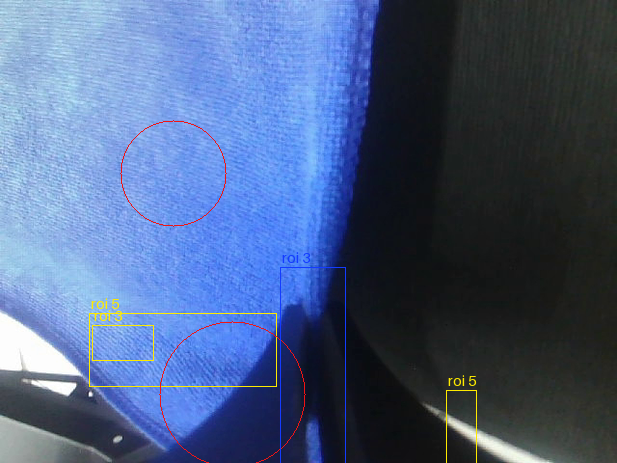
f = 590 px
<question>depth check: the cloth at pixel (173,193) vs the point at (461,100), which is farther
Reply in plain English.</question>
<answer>The cloth at pixel (173,193), by depth.</answer>
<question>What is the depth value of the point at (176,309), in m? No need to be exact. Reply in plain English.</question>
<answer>I'd say 0.15 m.</answer>
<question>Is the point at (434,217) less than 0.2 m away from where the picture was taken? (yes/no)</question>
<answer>yes</answer>
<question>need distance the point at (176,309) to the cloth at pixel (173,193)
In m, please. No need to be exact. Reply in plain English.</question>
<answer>Close to 0.03 m.</answer>
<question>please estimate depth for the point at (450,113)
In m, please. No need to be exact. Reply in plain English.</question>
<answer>About 0.11 m.</answer>
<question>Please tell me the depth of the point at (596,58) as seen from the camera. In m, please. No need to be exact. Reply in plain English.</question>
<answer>0.09 m from the camera.</answer>
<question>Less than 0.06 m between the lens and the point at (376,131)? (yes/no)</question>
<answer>no</answer>
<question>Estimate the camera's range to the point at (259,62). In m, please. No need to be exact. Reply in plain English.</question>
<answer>Close to 0.12 m.</answer>
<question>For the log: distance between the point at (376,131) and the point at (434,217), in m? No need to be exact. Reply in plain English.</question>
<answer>Around 0.02 m, point to point.</answer>
